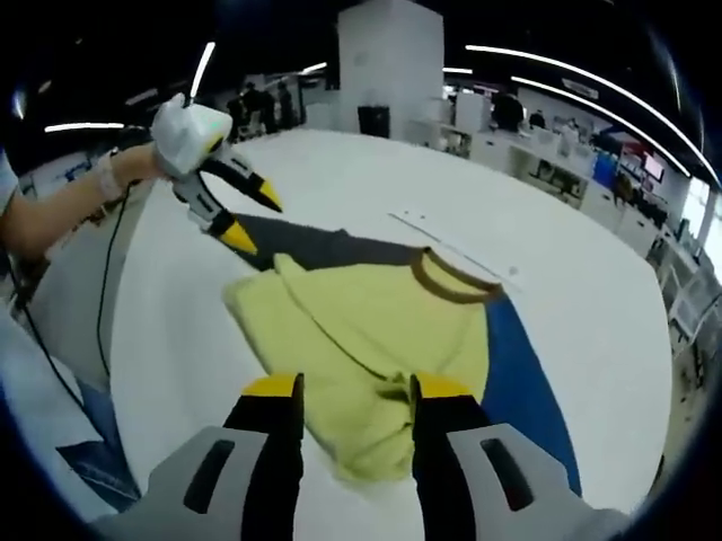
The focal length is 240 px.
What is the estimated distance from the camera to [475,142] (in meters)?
1.793

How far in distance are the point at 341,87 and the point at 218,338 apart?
142.11 inches

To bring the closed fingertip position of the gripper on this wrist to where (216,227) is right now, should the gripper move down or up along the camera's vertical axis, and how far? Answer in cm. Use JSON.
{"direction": "up", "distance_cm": 10.7}

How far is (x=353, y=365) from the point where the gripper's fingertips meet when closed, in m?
0.100

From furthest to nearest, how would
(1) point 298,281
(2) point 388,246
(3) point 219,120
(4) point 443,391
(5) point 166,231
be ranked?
(5) point 166,231 → (2) point 388,246 → (1) point 298,281 → (3) point 219,120 → (4) point 443,391

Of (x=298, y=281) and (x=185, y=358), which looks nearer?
(x=185, y=358)

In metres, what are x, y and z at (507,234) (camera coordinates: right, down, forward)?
(0.294, -0.071, 0.400)

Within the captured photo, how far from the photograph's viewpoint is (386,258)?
1.139 ft

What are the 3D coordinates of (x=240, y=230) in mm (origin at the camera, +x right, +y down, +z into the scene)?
(-138, -48, 259)

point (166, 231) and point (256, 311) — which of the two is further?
point (166, 231)

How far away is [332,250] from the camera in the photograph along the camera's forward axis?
36.7cm

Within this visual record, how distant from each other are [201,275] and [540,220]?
0.732 m

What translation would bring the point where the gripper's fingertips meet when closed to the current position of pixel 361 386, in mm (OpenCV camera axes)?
(-7, 51, 75)

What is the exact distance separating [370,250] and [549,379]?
12.07 inches

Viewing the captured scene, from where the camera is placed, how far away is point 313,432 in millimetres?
168

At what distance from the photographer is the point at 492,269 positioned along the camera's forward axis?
0.325m

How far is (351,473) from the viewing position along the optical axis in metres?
0.138

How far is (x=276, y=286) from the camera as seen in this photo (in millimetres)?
306

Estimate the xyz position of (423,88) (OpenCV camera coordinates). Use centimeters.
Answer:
(83.9, -230.3, 228.2)

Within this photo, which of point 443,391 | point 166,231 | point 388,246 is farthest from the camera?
point 166,231

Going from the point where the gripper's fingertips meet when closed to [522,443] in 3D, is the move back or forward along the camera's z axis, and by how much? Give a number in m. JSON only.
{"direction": "back", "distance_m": 0.084}

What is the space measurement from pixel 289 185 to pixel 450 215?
423mm

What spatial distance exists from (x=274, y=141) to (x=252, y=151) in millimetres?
253

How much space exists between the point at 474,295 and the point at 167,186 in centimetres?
128.2

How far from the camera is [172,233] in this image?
454mm

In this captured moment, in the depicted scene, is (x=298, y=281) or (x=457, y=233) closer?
(x=298, y=281)

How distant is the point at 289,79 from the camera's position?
366.6 centimetres
